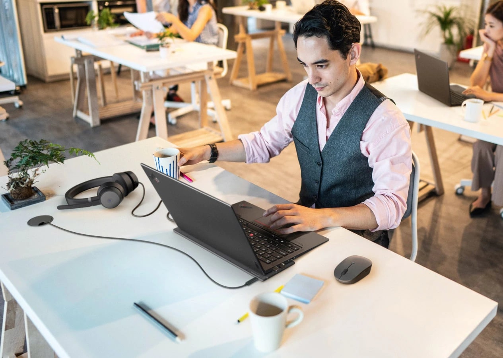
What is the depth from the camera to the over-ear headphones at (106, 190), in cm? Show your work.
Edges: (58, 206), (138, 185)
Physical size across the view: about 24.8 cm
Size in the image = sqrt((138 - 58)^2 + (206 - 185)^2) = 83 px
Focal length: about 500 px
Distance = focal length * physical size / size in the image = 500 * 24.8 / 83 = 149.4 cm
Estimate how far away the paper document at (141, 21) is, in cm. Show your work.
Edges: (123, 13), (164, 29)
Physical size across the view: about 32.0 cm
Size in the image = sqrt((164 - 123)^2 + (29 - 13)^2) = 44 px
Distance = focal length * physical size / size in the image = 500 * 32.0 / 44 = 363.6 cm
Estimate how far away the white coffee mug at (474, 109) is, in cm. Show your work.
Edges: (472, 98), (472, 122)
Physical size across the view: about 11.1 cm
Size in the image = 122 - 98 = 24 px
Distance = focal length * physical size / size in the image = 500 * 11.1 / 24 = 231.2 cm
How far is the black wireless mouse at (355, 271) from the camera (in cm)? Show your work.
Edges: (334, 269), (370, 269)
Physical size across the view: about 8.6 cm
Size in the image = 370 - 334 = 36 px
Distance = focal length * physical size / size in the image = 500 * 8.6 / 36 = 119.4 cm
